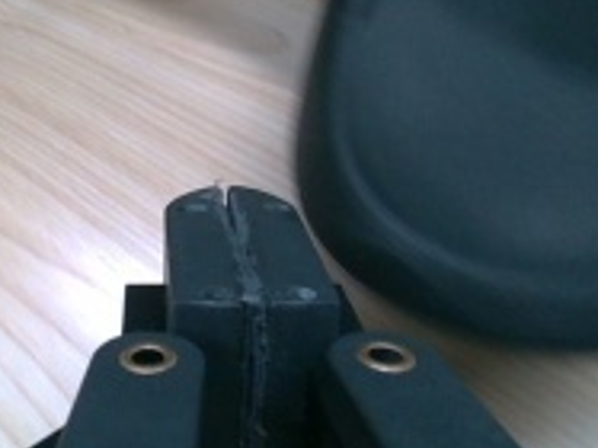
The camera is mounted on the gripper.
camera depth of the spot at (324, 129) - 143 millimetres.
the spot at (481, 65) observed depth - 158 millimetres.
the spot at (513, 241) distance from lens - 131 millimetres.
